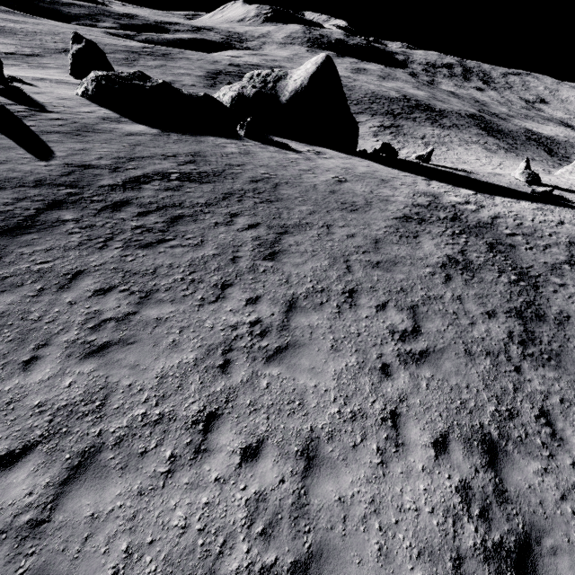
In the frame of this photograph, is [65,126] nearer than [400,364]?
No

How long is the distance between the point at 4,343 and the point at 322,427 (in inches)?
285

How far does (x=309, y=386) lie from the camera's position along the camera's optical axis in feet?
22.4

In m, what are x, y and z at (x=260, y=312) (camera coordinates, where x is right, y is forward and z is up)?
(-0.79, 8.31, -0.71)

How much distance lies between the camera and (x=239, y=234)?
1094 cm

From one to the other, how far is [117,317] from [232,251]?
420 cm

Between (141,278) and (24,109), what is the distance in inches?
607

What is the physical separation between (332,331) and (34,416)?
6811 mm

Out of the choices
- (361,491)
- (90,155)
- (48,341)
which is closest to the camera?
(361,491)

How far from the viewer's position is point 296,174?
16219mm

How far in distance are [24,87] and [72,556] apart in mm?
26718

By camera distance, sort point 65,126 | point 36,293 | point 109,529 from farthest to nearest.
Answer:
point 65,126
point 36,293
point 109,529

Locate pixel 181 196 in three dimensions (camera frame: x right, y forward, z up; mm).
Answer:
(-4516, 12195, 3868)

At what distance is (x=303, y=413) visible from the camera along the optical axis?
20.8 ft

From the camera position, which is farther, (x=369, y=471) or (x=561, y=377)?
(x=561, y=377)

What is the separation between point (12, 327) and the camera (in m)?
6.70

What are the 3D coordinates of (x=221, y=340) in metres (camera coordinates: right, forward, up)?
(-1.70, 7.39, -1.37)

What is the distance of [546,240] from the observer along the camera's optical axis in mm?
15398

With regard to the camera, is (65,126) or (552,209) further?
(552,209)

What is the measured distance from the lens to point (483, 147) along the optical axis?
172ft

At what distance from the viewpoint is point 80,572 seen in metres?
4.11

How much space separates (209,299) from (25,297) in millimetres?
4541

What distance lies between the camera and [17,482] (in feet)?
15.5
